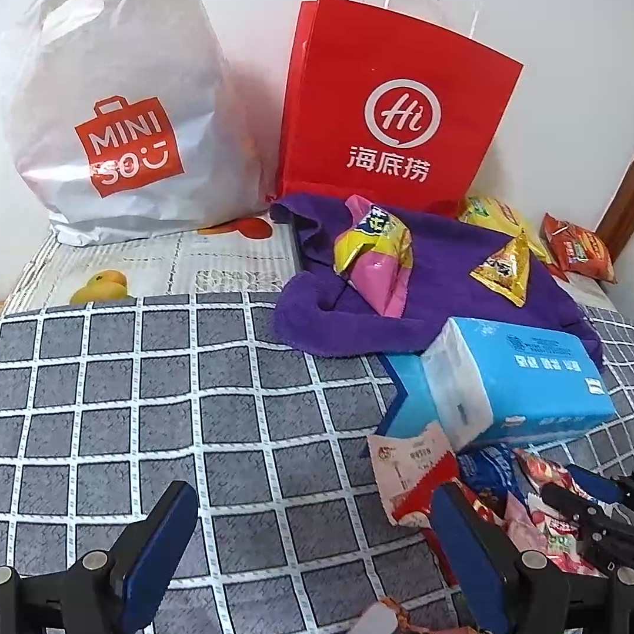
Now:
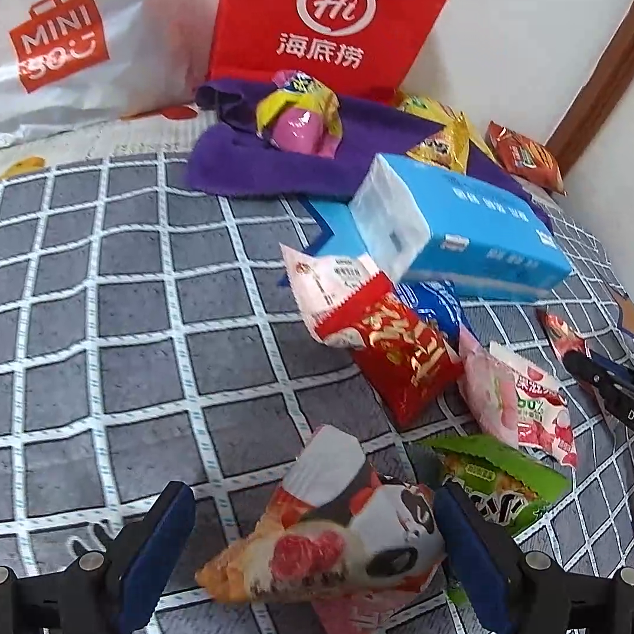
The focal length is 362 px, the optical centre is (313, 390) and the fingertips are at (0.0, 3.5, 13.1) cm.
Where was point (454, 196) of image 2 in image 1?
[516, 364]
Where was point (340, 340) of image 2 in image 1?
[411, 522]
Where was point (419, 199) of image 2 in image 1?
[485, 378]
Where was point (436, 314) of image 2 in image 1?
[490, 483]
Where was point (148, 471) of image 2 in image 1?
[259, 622]
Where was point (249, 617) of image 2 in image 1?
out of view
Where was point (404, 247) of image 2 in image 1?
[469, 423]
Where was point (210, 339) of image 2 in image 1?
[305, 512]
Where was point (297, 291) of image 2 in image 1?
[379, 473]
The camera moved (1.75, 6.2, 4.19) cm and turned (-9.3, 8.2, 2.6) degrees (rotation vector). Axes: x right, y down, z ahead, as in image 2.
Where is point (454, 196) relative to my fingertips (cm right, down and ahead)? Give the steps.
Same point in image 1: (516, 364)
Lens distortion: too large to triangulate
Depth by eye: about 19.1 cm
Right of the camera: about 8.9 cm
Down from the camera: about -12.2 cm
Offset = (right, down, depth) - fingertips = (8.9, -12.2, 19.1) - (0.0, 3.5, 13.1) = (8.9, -15.7, 6.0) cm
If I closed now, would that point be between the fingertips? no
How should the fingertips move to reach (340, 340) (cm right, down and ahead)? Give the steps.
Same point in image 1: (411, 522)
Lens distortion: too large to triangulate
Depth by eye: about 16.0 cm
Right of the camera = (x - centre x) * depth / focal length = (340 - 313) * 16.0 / 362 = 1.2 cm
Down from the camera = (y - centre y) * depth / focal length = (340 - 390) * 16.0 / 362 = -2.2 cm
Offset = (right, down, depth) - fingertips = (1.2, -2.2, 16.0) - (0.0, 3.5, 13.1) = (1.2, -5.7, 2.9) cm
If I closed now, would that point be between the fingertips? no
